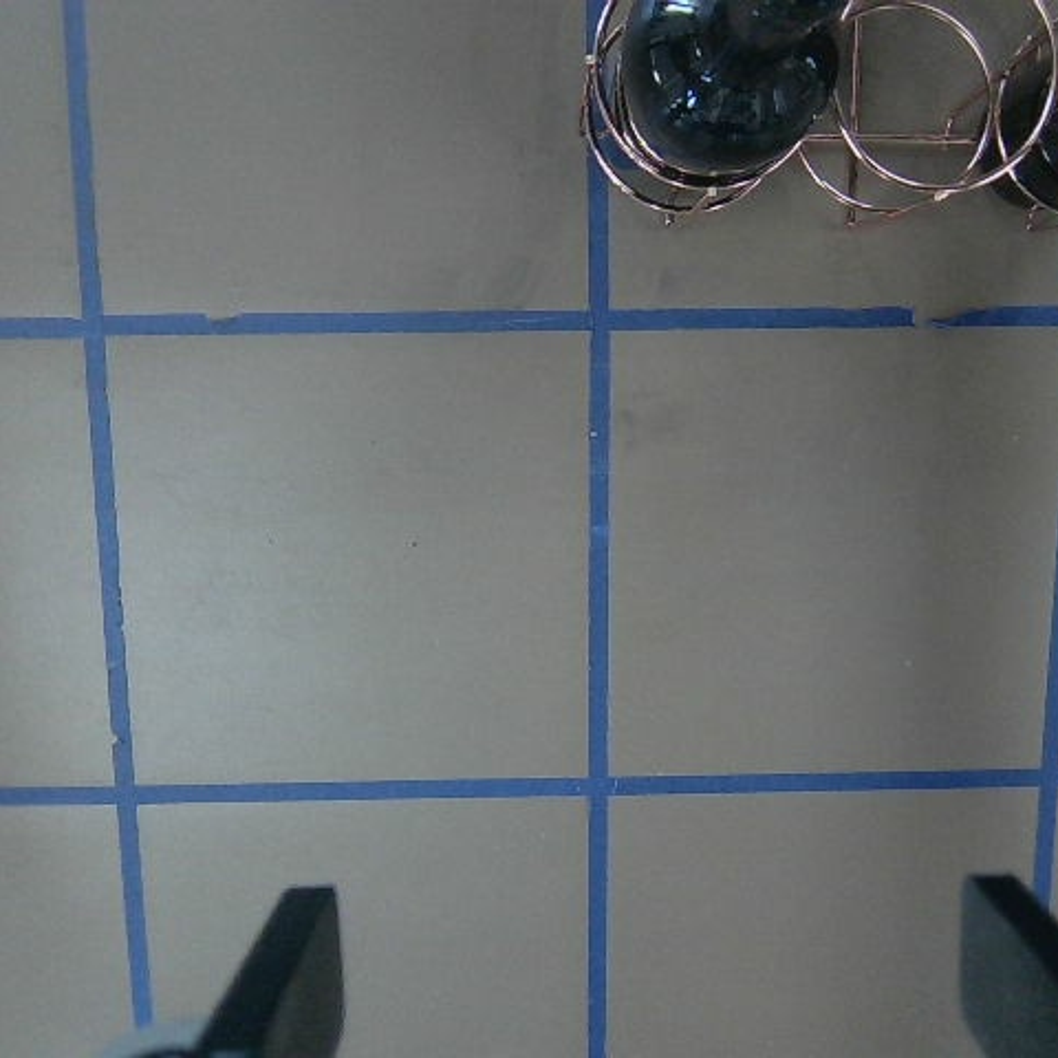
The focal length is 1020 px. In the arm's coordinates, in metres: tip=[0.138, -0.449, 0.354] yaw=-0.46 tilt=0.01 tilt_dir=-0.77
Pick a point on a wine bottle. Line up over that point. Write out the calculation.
Wine bottle: at (726, 78)
Where the gripper would land: (583, 574)
Offset right in the picture ≈ 0.040 m
Offset up in the picture ≈ 0.180 m
Picture right, in the arm's axes = (cos(yaw), sin(yaw)) = (cos(-0.46), sin(-0.46)) = (0.896, -0.444)
Picture up, in the arm's axes = (-sin(yaw), cos(yaw)) = (0.444, 0.896)
Move = offset right × picture right + offset up × picture up = 0.040 × (0.896, -0.444) + 0.180 × (0.444, 0.896) = (0.116, 0.144) m
New position = tip + move = (0.138, -0.449) + (0.116, 0.144) = (0.254, -0.305) m
Length of the move = √(0.116² + 0.144²) = 0.185 m
Lined up already (within 0.02 m)? 0.185 ≥ 0.02, so no
